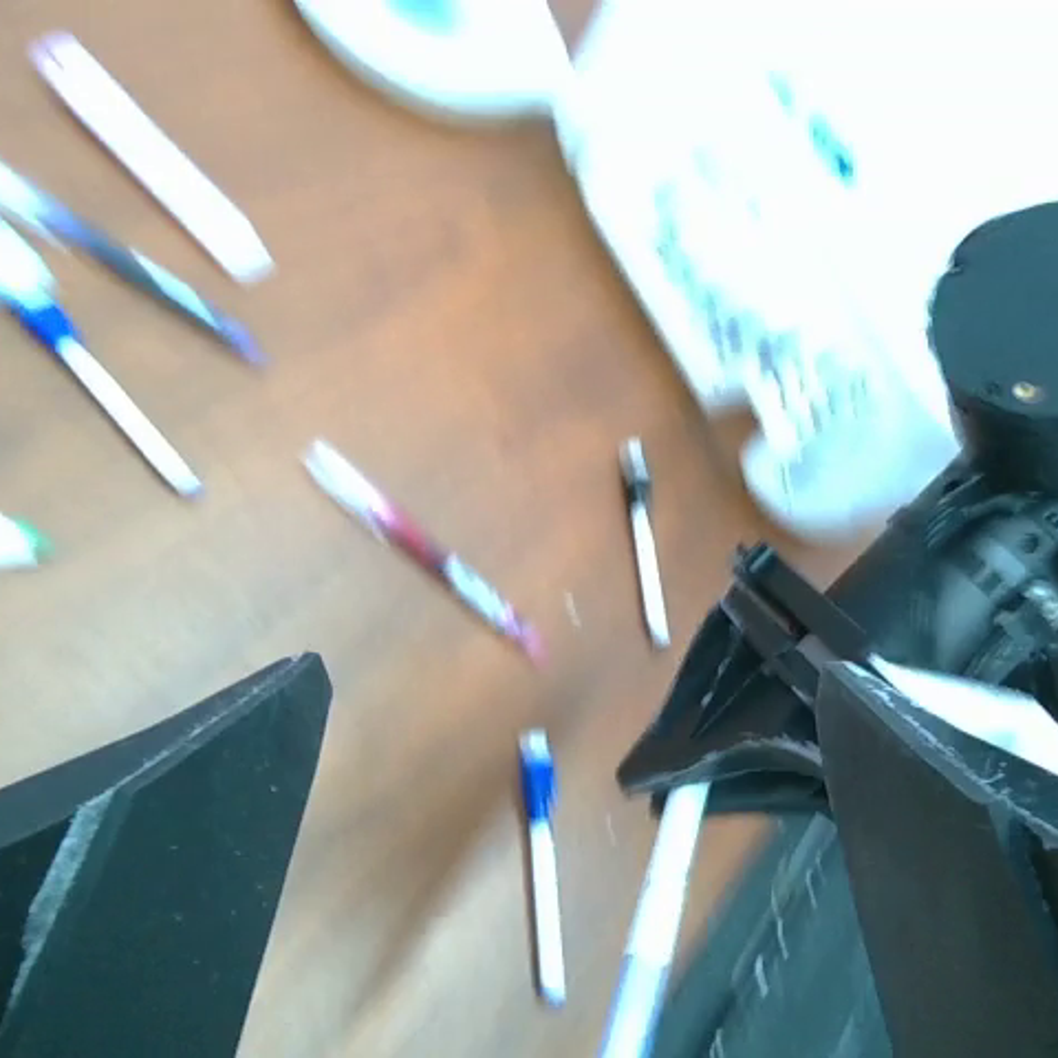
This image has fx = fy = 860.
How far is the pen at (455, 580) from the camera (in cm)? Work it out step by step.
True size ≈ 14.9 cm
Opposite edges: (309, 452), (541, 655)
Apparent size = √((541 - 309)² + (655 - 452)²) = 308 px
Distance from the camera = focal length · true size / apparent size = 860 · 14.9 / 308 = 41.6 cm
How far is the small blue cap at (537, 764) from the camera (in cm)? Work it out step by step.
True size ≈ 4.0 cm
Opposite edges: (537, 730), (537, 821)
Apparent size = 821 - 730 = 91 px
Distance from the camera = focal length · true size / apparent size = 860 · 4.0 / 91 = 37.8 cm
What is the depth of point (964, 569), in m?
0.244
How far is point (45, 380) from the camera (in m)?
0.353
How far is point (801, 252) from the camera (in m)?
0.454
